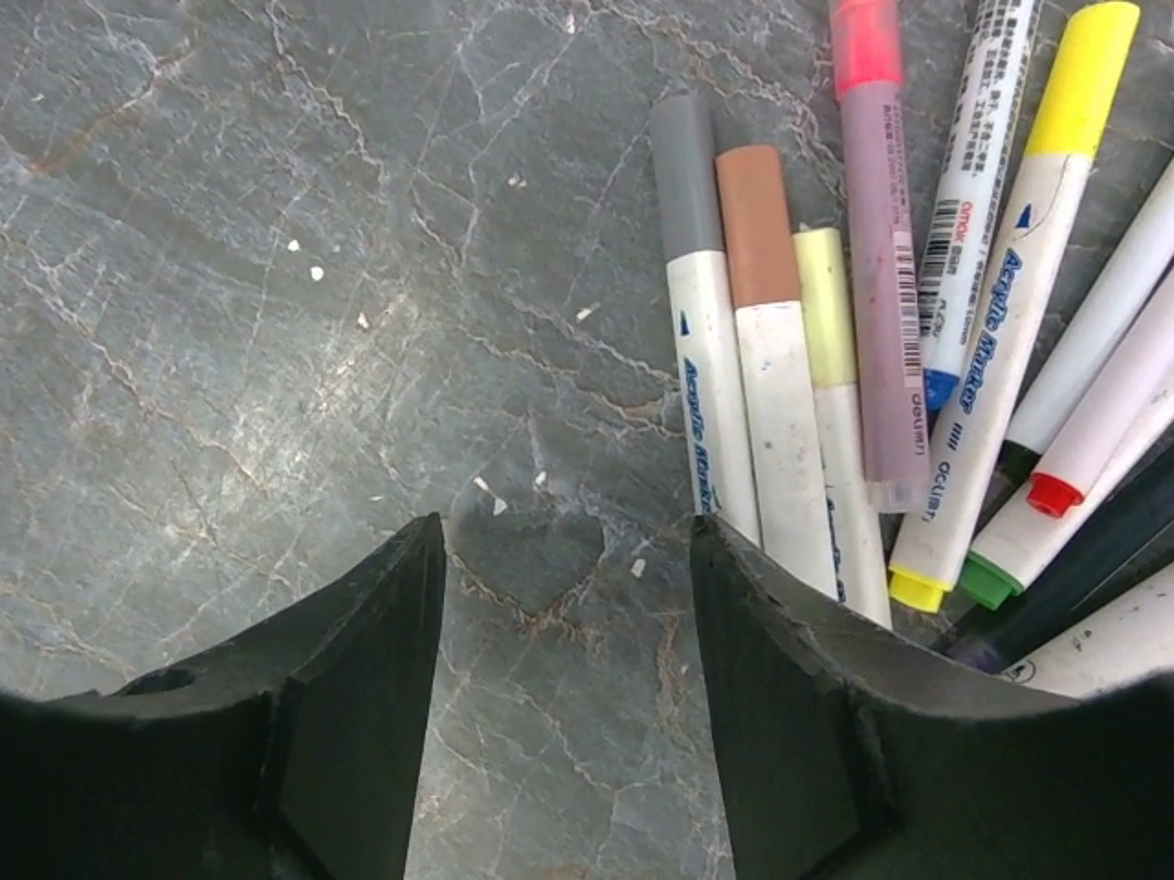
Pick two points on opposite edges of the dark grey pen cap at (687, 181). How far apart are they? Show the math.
Real size ~ 3.0 cm
Endpoints: (676, 95), (696, 252)
Size in pixels = sqrt((696 - 676)**2 + (252 - 95)**2) = 158 px
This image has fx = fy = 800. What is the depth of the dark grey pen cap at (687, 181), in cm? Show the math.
Depth = focal length * real size / size in pixels = 800 * 3.0 / 158 = 15.2 cm
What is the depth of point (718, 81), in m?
0.160
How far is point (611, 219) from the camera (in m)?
0.162
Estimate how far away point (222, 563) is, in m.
0.165
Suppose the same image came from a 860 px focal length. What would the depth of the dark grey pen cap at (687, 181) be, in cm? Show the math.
Depth = focal length * real size / size in pixels = 860 * 3.0 / 158 = 16.3 cm
